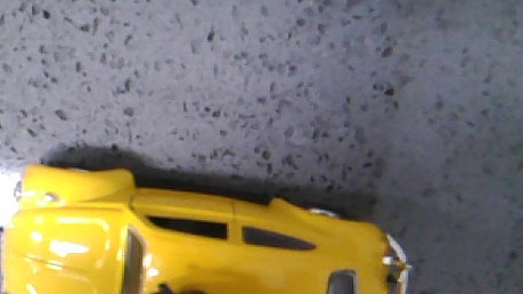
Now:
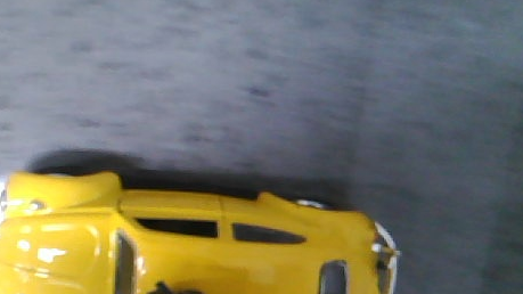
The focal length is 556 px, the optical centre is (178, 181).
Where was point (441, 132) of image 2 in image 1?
out of view
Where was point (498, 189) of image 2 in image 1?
out of view
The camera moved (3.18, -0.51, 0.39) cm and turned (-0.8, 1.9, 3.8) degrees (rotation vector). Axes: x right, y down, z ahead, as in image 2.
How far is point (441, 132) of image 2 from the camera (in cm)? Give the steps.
In image 1: out of view, so can't triangulate
Depth by eye ≈ 16.0 cm
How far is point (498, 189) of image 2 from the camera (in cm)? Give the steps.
In image 1: out of view, so can't triangulate
Depth by eye ≈ 16.3 cm
